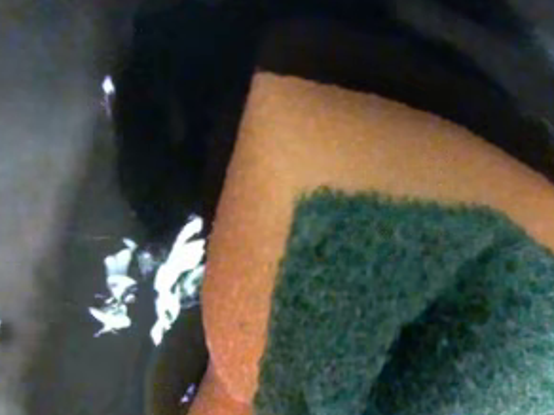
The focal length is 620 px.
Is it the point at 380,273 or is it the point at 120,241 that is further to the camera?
the point at 120,241

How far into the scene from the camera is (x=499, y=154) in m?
0.081

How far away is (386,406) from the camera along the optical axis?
8.2cm

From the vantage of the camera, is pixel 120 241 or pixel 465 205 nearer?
pixel 465 205

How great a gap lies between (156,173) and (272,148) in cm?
2.5

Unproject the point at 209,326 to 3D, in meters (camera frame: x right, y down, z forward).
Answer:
(-0.009, 0.017, 0.089)

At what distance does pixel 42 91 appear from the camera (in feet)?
0.317

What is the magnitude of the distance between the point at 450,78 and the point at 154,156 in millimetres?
45

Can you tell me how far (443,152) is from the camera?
0.253ft

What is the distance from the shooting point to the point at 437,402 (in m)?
0.082

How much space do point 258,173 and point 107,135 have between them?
0.097 feet

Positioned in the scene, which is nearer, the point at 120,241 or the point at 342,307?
the point at 342,307

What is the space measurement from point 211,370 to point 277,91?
4.9cm

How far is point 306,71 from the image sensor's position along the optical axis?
87 mm

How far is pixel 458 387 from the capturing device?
0.081m

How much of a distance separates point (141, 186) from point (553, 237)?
6.0 centimetres

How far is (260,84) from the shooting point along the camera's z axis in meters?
0.086

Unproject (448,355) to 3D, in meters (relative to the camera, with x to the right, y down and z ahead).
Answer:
(0.023, 0.020, 0.079)

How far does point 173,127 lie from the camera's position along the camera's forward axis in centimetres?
9.3

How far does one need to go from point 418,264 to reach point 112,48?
53 millimetres

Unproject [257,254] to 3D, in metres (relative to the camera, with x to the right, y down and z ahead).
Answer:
(-0.002, 0.006, 0.078)
